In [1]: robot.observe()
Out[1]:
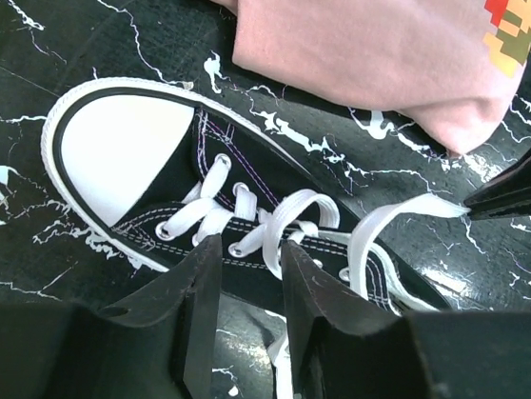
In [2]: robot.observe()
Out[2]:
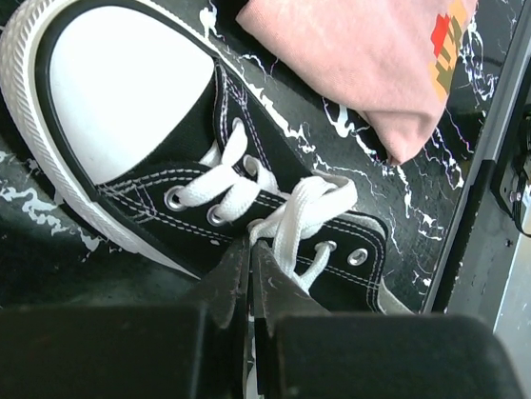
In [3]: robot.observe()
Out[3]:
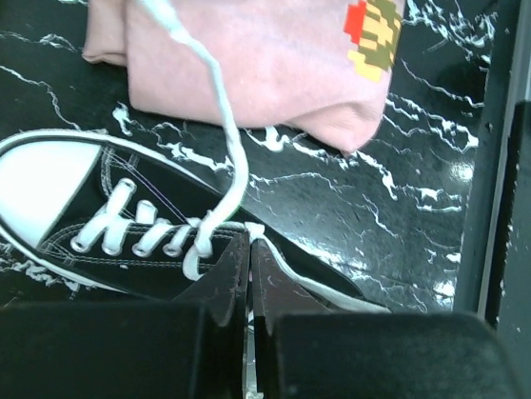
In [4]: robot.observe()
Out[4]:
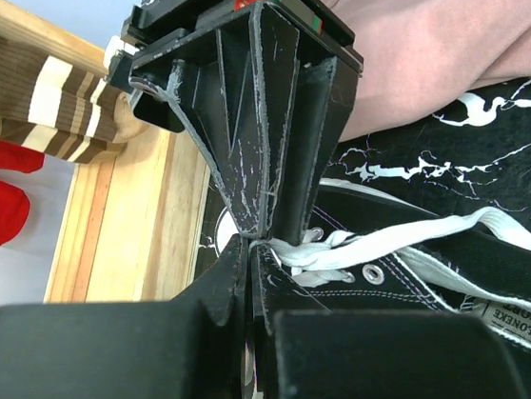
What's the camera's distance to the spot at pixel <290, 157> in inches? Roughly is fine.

About 6 inches.

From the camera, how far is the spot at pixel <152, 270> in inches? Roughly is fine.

About 12 inches.

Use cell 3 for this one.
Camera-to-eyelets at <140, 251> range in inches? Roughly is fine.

About 8 inches.

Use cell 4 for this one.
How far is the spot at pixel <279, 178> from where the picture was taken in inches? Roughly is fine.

About 5 inches.

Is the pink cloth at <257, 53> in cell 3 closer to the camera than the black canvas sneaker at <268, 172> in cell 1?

Nope.

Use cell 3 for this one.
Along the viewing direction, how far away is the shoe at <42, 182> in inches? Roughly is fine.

About 8 inches.

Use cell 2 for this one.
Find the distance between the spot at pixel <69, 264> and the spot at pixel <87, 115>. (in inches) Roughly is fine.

About 3 inches.

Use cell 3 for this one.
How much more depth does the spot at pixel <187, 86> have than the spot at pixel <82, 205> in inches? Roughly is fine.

About 2 inches.

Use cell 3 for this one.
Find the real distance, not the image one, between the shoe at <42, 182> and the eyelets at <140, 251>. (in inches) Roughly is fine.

About 3 inches.

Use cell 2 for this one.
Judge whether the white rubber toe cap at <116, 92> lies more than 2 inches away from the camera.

Yep.

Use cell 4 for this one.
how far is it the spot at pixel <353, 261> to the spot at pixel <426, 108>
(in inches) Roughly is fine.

About 5 inches.

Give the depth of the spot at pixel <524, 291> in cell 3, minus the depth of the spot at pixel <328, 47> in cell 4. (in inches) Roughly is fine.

7 inches.

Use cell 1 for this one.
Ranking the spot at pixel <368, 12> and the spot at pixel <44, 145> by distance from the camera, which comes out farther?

The spot at pixel <368, 12>.

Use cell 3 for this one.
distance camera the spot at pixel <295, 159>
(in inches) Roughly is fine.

About 11 inches.

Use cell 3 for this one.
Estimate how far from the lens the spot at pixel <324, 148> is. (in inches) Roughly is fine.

About 11 inches.

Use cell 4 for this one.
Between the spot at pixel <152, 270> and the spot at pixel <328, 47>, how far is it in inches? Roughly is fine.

About 9 inches.

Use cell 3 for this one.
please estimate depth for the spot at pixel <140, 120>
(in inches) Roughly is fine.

About 10 inches.

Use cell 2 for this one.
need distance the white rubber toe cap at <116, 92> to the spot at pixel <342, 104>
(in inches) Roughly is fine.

About 6 inches.

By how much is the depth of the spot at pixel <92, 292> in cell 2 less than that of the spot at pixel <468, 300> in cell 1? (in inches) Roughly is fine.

4 inches.

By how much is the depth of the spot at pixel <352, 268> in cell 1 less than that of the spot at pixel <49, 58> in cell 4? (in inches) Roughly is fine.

8 inches.

